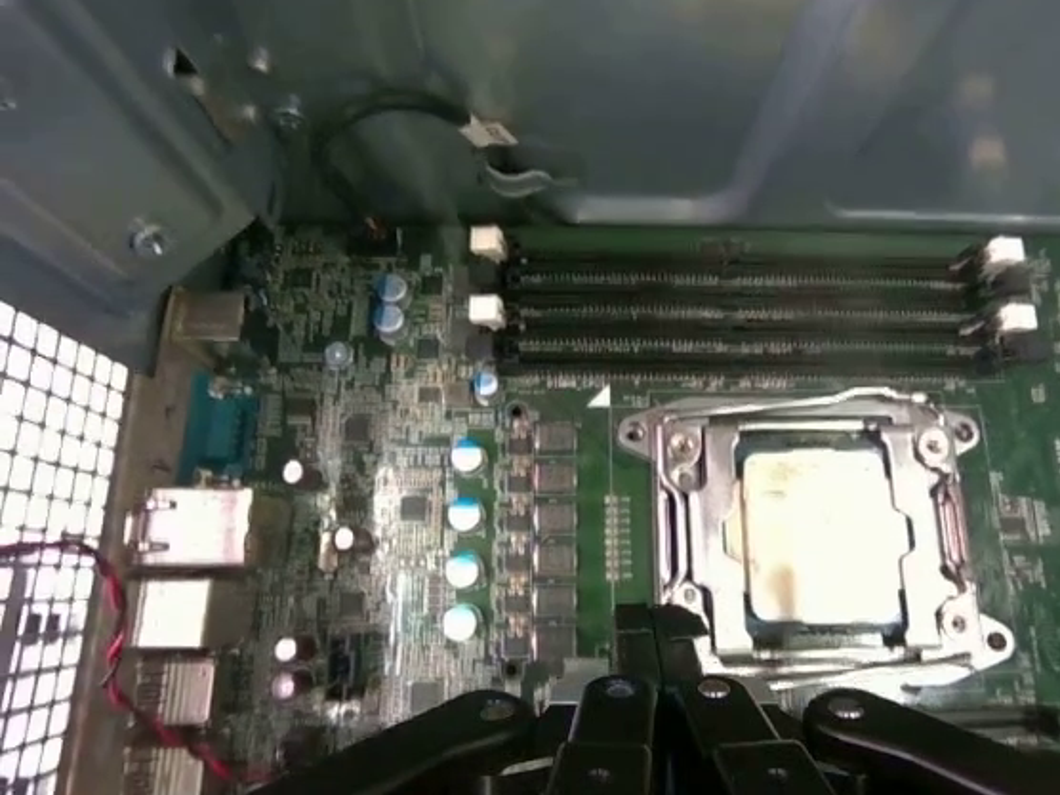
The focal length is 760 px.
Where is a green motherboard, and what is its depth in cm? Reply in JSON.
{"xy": [572, 515], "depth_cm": 19.5}
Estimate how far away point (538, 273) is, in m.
0.218
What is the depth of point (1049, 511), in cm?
21.0
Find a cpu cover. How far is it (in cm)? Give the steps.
Pixel: (689, 515)
Edge pixels: (656, 570), (962, 518)
Span in pixels = sqrt((962 - 656)^2 + (570 - 518)^2) = 310 px
Real span: about 8.4 cm
Depth = focal length * real span / span in pixels = 760 * 8.4 / 310 = 20.6 cm
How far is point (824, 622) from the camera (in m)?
0.191
